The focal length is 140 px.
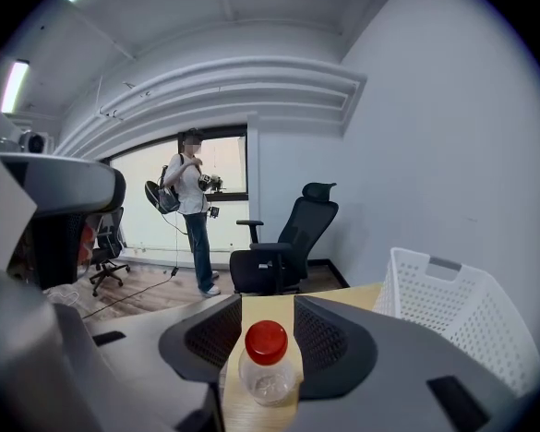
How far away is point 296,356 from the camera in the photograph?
0.692 ft

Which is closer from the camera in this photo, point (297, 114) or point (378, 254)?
point (378, 254)

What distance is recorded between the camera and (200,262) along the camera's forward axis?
1297mm

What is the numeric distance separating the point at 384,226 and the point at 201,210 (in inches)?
59.49

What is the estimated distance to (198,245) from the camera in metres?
1.277

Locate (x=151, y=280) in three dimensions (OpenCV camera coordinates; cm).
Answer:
(-151.0, 79.2, 134.0)

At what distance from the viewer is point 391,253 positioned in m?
0.204

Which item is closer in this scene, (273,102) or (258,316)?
(258,316)

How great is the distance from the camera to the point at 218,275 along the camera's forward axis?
1.580 meters

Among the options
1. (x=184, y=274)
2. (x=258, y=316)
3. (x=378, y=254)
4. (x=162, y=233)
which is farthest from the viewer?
(x=162, y=233)

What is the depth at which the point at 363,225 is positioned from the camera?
3.595ft

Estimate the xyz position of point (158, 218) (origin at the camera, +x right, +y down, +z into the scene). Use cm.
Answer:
(-169.2, 0.7, 178.0)

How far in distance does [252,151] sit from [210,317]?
152.2 centimetres

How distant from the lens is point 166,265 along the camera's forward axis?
64.92 inches

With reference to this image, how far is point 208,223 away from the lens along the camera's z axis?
1.832 meters

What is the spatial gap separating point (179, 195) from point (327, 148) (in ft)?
5.114

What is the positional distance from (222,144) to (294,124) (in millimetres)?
893

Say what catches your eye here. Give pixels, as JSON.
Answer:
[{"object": "basket", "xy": [452, 321]}, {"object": "red-capped bottle", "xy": [267, 373]}]
